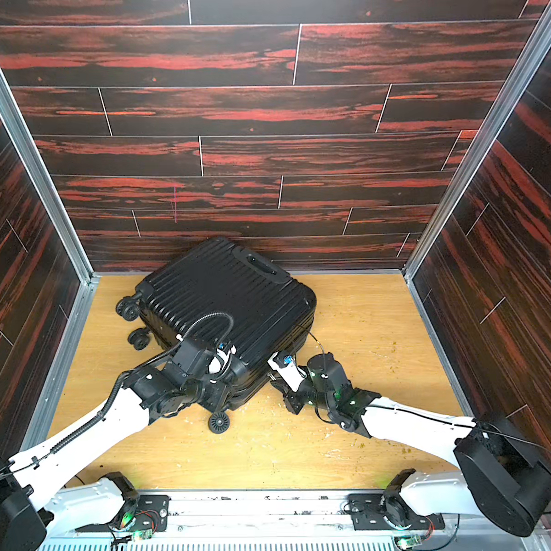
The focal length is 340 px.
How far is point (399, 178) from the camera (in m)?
0.97
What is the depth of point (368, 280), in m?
1.22
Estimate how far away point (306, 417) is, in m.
0.90
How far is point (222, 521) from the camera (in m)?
0.74
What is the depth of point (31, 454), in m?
0.43
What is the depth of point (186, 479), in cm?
81.0
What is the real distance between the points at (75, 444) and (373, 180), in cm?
98.0
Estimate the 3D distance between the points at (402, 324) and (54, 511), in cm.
103.8
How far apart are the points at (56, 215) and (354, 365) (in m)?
1.01
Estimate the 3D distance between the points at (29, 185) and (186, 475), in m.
0.88
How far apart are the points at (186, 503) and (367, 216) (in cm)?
95.8
